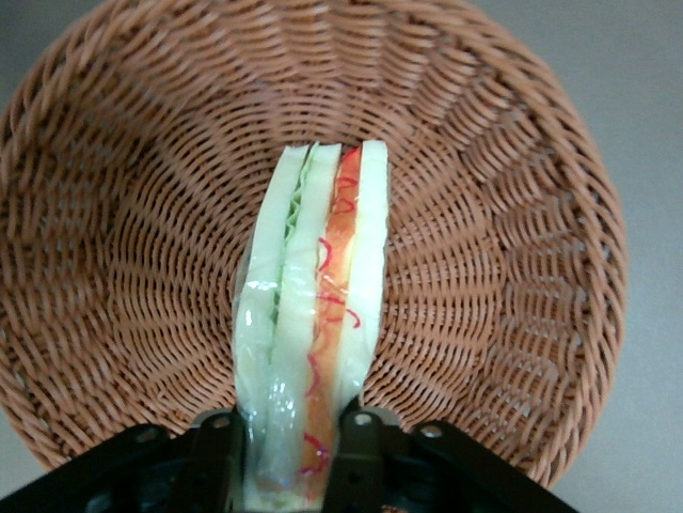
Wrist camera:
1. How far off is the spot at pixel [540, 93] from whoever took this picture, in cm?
16.2 cm
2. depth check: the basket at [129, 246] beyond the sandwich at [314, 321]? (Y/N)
Y
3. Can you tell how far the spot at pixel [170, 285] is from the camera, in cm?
22.5 cm
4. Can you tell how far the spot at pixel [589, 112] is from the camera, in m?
0.213 m
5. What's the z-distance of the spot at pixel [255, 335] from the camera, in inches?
5.1 in
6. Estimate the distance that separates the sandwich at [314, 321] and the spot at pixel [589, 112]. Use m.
0.187 m
